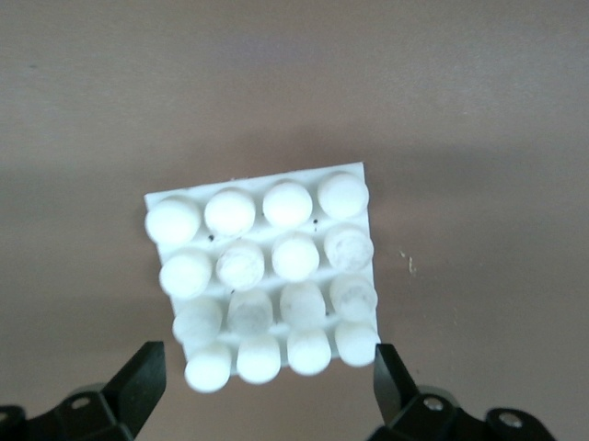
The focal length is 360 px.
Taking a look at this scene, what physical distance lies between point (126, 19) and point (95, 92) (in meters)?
0.041

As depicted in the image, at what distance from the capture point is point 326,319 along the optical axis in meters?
0.237

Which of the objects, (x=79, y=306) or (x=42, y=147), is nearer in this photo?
(x=42, y=147)

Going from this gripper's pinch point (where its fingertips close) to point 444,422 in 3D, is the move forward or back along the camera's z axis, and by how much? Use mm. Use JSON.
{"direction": "back", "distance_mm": 67}

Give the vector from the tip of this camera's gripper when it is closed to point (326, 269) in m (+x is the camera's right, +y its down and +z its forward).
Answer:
(0.029, -0.030, 0.062)

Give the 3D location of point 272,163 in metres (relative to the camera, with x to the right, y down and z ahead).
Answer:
(-0.014, -0.034, 0.210)

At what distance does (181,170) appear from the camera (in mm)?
206

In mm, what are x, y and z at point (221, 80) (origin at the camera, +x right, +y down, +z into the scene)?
(-41, -78, 195)

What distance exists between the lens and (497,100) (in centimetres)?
21.1

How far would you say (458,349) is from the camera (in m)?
0.253

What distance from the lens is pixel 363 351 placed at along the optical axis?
221 millimetres

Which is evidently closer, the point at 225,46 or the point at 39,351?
the point at 225,46

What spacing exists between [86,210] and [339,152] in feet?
0.498

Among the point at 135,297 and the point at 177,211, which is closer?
the point at 177,211

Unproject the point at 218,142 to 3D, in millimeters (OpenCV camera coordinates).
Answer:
(-45, -45, 204)

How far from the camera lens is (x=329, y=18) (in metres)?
0.192

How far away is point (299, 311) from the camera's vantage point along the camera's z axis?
212 mm

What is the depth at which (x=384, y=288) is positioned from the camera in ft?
0.777

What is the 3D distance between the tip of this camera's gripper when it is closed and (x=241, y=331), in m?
0.054

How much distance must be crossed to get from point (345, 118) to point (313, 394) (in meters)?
0.190

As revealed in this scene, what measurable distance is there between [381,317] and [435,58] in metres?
0.165

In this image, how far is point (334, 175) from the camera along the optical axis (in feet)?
0.658

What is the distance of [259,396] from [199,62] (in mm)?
219

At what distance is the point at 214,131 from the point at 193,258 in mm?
73

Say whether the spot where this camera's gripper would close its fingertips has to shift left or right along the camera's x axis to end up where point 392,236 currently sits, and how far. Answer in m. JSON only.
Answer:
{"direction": "right", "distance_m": 0.072}
